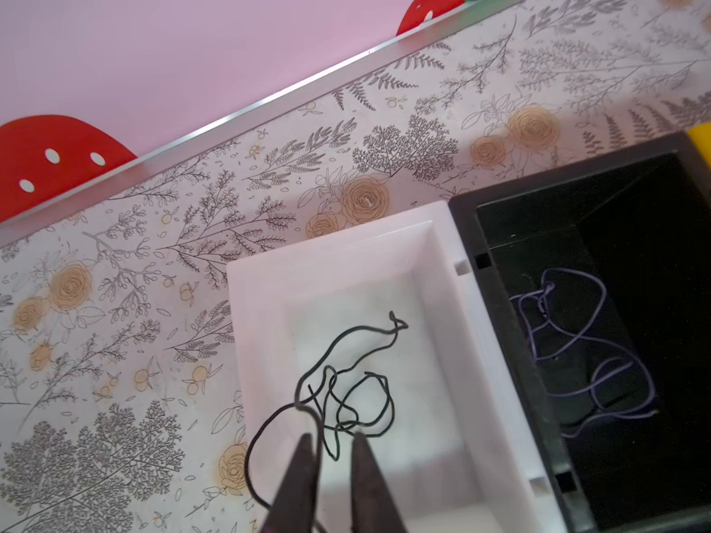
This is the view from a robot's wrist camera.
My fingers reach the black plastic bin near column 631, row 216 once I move 0.166 m to the right, 0.038 m up and 0.103 m forward.
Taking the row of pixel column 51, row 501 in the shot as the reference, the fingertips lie above it.
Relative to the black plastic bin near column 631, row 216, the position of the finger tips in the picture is lower.
